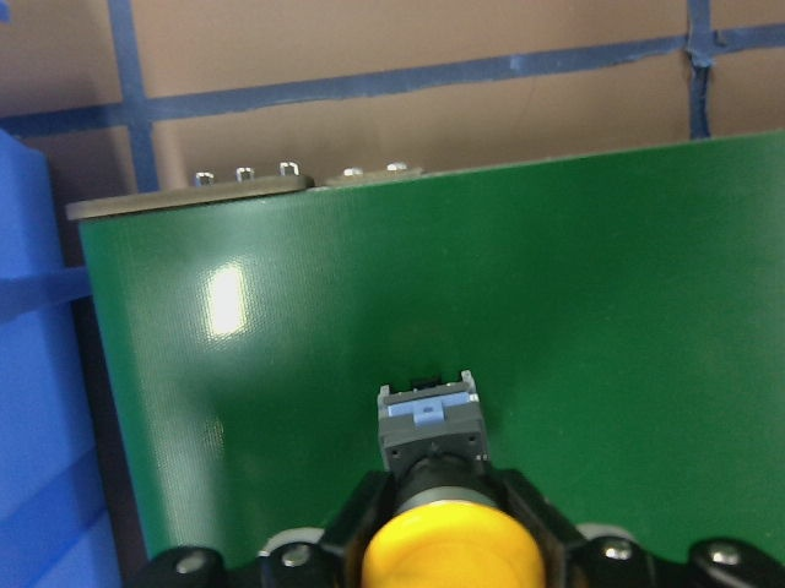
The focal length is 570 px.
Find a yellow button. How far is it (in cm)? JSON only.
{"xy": [448, 544], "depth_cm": 11.6}
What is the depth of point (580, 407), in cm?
19.4
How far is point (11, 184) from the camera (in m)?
0.221
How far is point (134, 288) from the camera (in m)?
0.190
